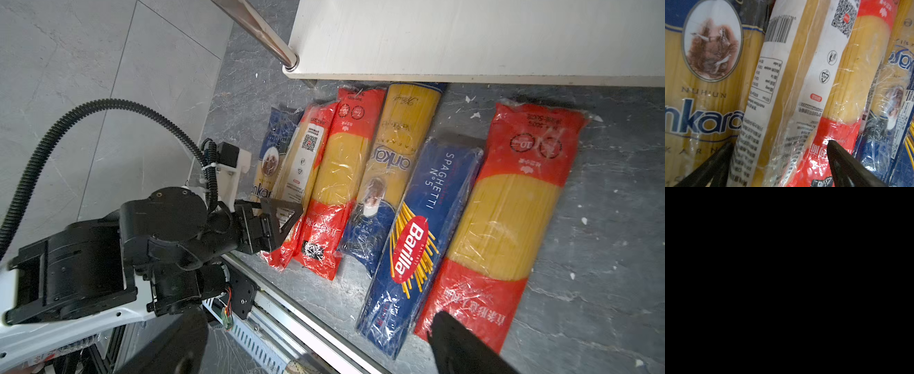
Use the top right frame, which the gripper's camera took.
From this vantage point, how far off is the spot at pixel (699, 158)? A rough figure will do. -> 3 in
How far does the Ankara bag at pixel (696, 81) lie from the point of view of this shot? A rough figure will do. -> 3 in
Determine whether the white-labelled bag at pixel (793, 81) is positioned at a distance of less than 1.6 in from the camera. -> No
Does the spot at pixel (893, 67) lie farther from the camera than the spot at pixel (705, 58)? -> Yes
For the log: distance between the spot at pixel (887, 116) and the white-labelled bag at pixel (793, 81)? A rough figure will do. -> 6 in
